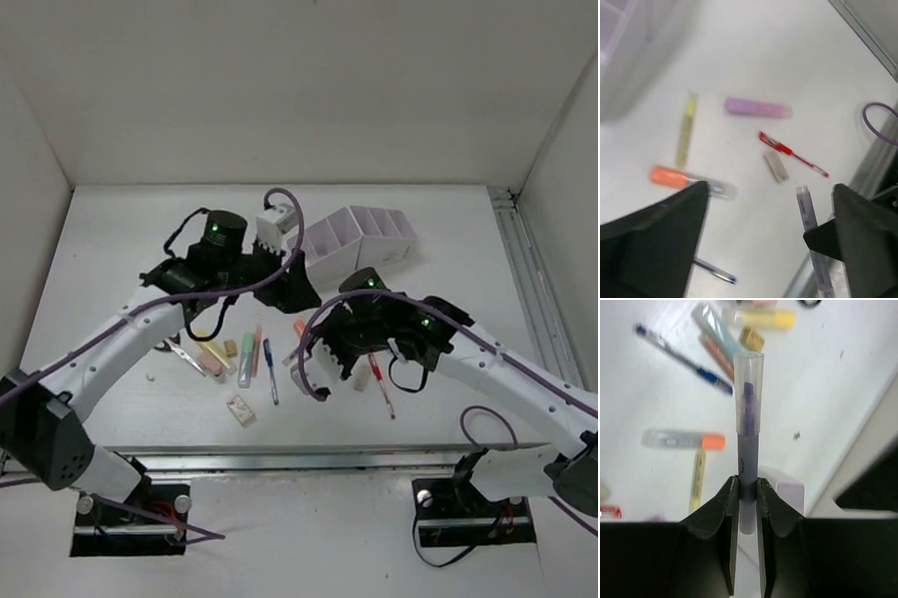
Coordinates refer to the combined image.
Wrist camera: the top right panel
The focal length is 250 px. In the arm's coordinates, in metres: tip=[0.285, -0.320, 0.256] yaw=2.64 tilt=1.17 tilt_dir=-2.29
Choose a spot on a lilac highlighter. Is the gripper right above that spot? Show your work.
Lilac highlighter: pixel (757, 108)
Where the gripper would land: (696, 203)
Offset right in the picture ≈ 0.080 m
Offset up in the picture ≈ 0.155 m
Picture right, in the arm's axes = (cos(yaw), sin(yaw)) = (cos(2.64), sin(2.64)) = (-0.877, 0.481)
Picture up, in the arm's axes = (-sin(yaw), cos(yaw)) = (-0.481, -0.877)
Move = offset right · picture right + offset up · picture up = 0.080 · (-0.877, 0.481) + 0.155 · (-0.481, -0.877) = (-0.145, -0.097) m
Goal = tip + move = (0.285, -0.320) + (-0.145, -0.097) = (0.140, -0.417) m
Length of the move = √((-0.145)² + (-0.097)²) = 0.174 m
Lined up (within 0.02 m)? 0.174 ≥ 0.02, so no
